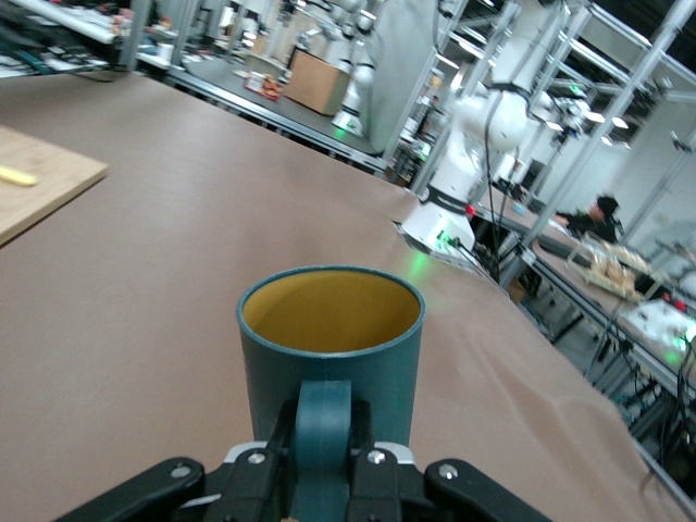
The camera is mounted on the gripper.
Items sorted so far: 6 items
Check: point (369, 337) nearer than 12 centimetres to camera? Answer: No.
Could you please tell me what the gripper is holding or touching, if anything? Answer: The gripper is holding the handle of a teal mug with a yellow inside.
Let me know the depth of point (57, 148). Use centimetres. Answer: 62.7
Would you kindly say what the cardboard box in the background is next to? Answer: The cardboard box is next to a white robot arm.
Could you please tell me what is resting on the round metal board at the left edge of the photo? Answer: The board at the left edge is actually wooden with straight edges, and a yellow object is resting on it.
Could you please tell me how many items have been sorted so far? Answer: 6 items
